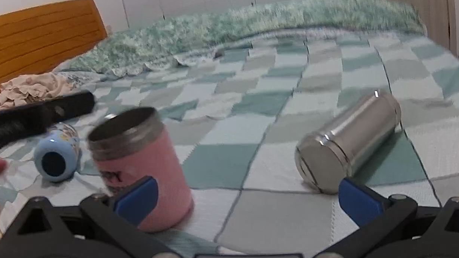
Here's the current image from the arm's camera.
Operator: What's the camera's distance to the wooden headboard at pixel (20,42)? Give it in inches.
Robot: I'd say 51.0in.
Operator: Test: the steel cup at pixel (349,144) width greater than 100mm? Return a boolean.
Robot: False
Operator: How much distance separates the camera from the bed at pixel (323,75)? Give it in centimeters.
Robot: Depth: 62.8cm.
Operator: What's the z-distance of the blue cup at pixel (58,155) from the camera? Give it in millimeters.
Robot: Depth: 377mm.
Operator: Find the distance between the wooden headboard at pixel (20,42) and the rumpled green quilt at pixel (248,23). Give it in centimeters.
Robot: 150.0cm
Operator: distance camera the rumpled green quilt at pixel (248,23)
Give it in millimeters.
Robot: It's about 1077mm away.
